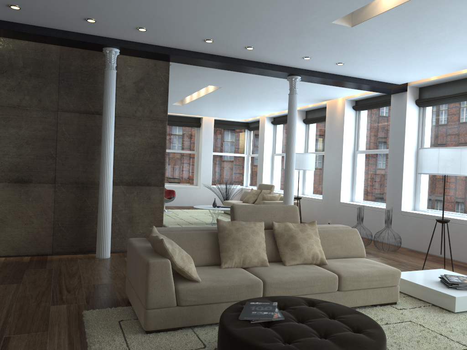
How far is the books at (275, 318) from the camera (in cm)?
268.7
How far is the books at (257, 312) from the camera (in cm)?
269.1
